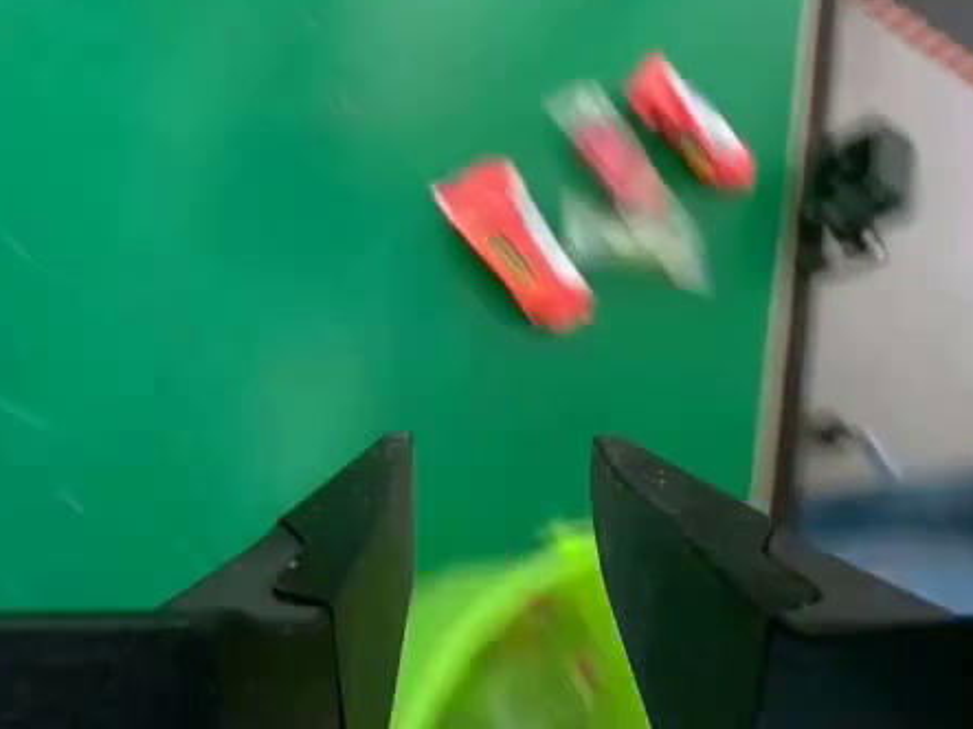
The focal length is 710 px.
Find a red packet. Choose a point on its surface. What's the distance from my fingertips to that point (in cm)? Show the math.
Where the fingertips would meet: pixel (507, 464), depth ~ 11.0 cm
Red packet: pixel (486, 203), depth ~ 31.1 cm
Ahead = object depth - fingertip depth = 31.1 - 11.0 = 20.1 cm
Right of the fingertips ~ 1.0 cm
Down from the fingertips ~ -7.9 cm
Distance = sqrt(ahead**2 + right**2 + down**2) = sqrt(20.1**2 + 1.0**2 + (-7.9)**2) = 21.6 cm
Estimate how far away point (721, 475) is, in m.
0.342
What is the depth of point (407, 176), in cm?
31.9
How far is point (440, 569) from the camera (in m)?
0.290
